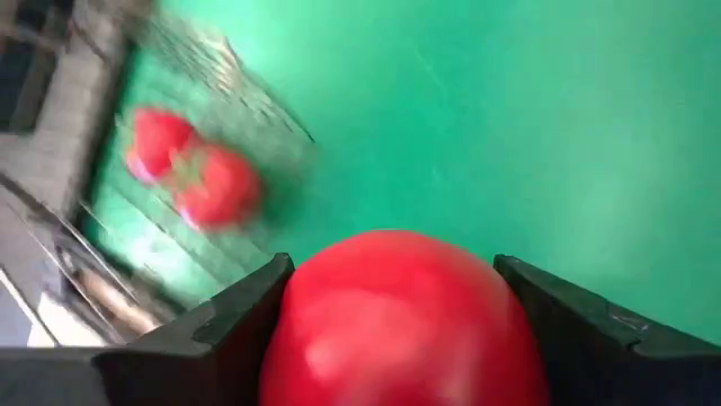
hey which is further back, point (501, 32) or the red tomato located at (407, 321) point (501, 32)
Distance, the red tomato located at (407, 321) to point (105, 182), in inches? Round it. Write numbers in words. twenty inches
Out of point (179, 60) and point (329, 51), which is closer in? point (329, 51)
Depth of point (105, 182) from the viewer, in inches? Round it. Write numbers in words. seventeen inches
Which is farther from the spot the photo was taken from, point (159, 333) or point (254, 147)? point (254, 147)
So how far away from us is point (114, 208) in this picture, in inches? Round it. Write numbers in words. seventeen inches
